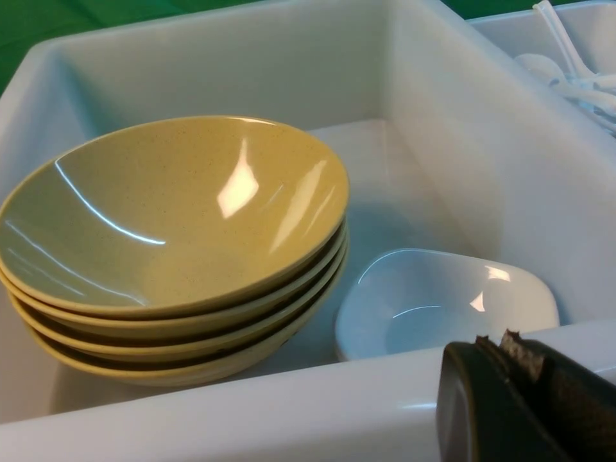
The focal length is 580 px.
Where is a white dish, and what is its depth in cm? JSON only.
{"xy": [442, 301], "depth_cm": 40.2}
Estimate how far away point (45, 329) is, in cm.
30.7
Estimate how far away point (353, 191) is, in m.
0.565
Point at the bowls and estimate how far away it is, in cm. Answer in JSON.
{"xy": [173, 237], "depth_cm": 46.2}
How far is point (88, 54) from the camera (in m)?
0.616
